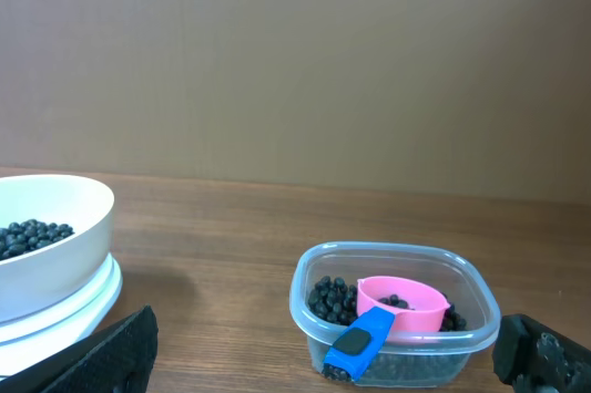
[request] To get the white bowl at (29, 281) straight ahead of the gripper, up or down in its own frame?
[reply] down
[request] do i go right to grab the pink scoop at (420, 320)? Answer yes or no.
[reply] yes
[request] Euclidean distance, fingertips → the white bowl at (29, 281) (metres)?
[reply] about 0.271 metres
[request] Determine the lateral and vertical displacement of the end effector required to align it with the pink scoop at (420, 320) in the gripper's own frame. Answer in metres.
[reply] 0.064 metres right, 0.120 metres down
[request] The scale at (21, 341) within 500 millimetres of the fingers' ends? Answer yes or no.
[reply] yes
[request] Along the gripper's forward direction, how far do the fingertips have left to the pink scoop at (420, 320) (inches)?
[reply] about 5.2 inches
